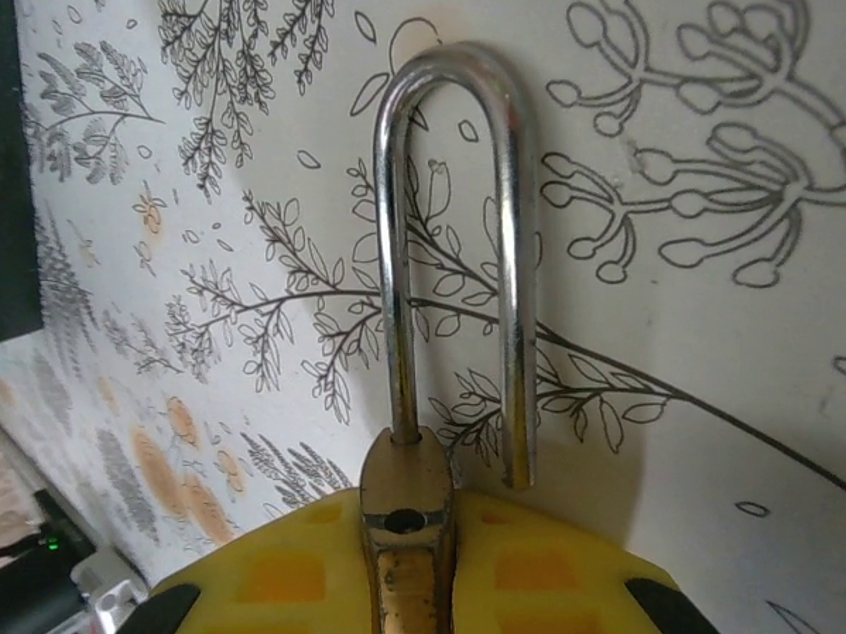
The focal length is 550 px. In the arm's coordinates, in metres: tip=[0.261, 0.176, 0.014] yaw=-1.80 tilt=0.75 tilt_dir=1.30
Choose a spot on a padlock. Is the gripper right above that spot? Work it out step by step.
Padlock: pixel (403, 559)
Spot straight below the gripper: (435, 499)
Gap right in the picture: about 0.014 m, ignoring height (the point only appears left of the landing spot because of the viewpoint)
Gap up in the picture: about 0.014 m, ignoring height (the point only appears below the landing spot because of the viewpoint)
Picture right, in the arm's axes = (cos(yaw), sin(yaw)) = (cos(-1.80), sin(-1.80)) = (-0.227, -0.974)
Picture up, in the arm's axes = (-sin(yaw), cos(yaw)) = (0.974, -0.227)
Move = gap right * picture right + gap up * picture up = 0.014 * (-0.227, -0.974) + 0.014 * (0.974, -0.227) = (0.010, -0.017) m
Goal = tip + move = (0.261, 0.176) + (0.010, -0.017) = (0.271, 0.159) m
Distance to move = sqrt(0.010^2 + (-0.017)^2) = 0.01972 m
Lined up (within 0.02 m)? 0.01972 < 0.02, so yes
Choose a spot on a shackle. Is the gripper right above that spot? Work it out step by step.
Shackle: pixel (468, 65)
Spot straight below the gripper: (435, 499)
Gap right in the picture: about 0.008 m
Gap up in the picture: about 0.070 m
Picture right, in the arm's axes = (cos(yaw), sin(yaw)) = (cos(-1.80), sin(-1.80)) = (-0.227, -0.974)
Picture up, in the arm's axes = (-sin(yaw), cos(yaw)) = (0.974, -0.227)
Move = gap right * picture right + gap up * picture up = 0.008 * (-0.227, -0.974) + 0.070 * (0.974, -0.227) = (0.066, -0.024) m
Goal = tip + move = (0.261, 0.176) + (0.066, -0.024) = (0.327, 0.152) m
Distance to move = sqrt(0.066^2 + (-0.024)^2) = 0.070 m
Lined up (within 0.02 m)? 0.070 >= 0.02, so no
